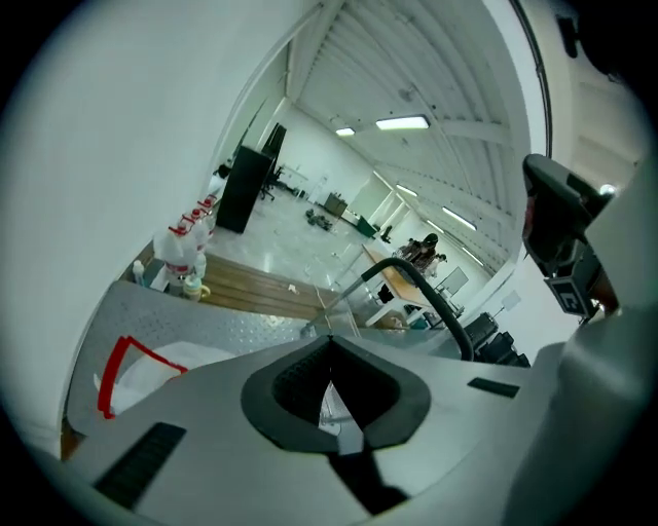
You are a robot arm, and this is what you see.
From the viewpoint of this photo, the surface at (273,133) is 3.55m away.
Relative to the camera, the surface at (264,302) sits at a depth of 1.26m.
In terms of distance to the camera, between the surface at (340,272) and the surface at (271,286) the larger belongs to the surface at (340,272).
Comparing how far the surface at (208,235) and the surface at (345,178) are from the camera, the nearer is the surface at (208,235).
Seen from the camera, the surface at (291,174) lies at a depth of 4.72m.
The real-world distance between the surface at (345,178) and the surface at (264,302) is approximately 5.20m.
